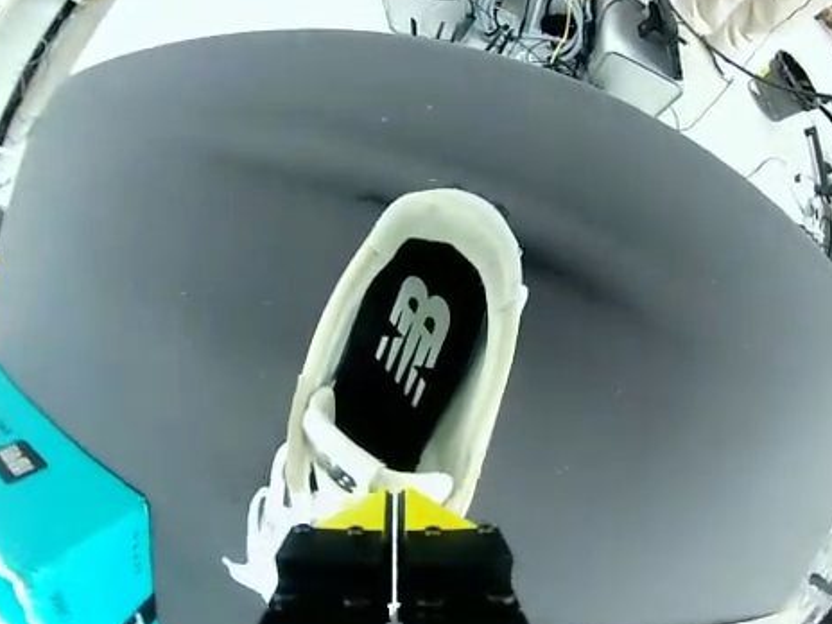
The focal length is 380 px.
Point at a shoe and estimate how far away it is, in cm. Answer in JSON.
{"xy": [407, 364], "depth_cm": 18.0}
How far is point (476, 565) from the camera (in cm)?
7.1
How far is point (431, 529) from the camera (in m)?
0.084
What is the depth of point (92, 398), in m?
0.264
